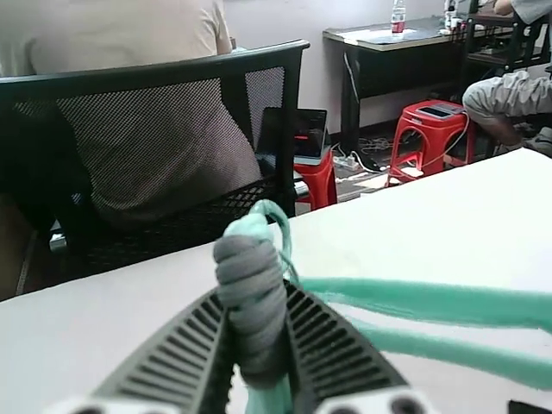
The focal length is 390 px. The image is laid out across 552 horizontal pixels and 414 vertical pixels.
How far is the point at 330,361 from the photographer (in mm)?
89

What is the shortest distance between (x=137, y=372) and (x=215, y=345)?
0.019 meters

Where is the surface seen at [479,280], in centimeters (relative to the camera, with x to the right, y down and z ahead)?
(21.4, 7.9, 39.8)

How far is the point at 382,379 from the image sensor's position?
84mm

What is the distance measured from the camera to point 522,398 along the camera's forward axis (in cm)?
30.6

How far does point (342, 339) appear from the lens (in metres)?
0.095

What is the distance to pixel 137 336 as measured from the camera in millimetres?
358

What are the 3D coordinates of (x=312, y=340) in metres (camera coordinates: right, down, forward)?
(0.011, 0.034, 0.096)

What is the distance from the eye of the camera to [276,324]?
0.337 feet

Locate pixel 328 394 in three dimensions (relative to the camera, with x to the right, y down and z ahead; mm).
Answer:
(13, 40, 82)

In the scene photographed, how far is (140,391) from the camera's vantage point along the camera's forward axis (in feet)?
0.268

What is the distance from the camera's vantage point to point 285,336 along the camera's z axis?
10.3 centimetres

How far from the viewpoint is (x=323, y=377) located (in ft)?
0.281

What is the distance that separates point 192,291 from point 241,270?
1.020 ft
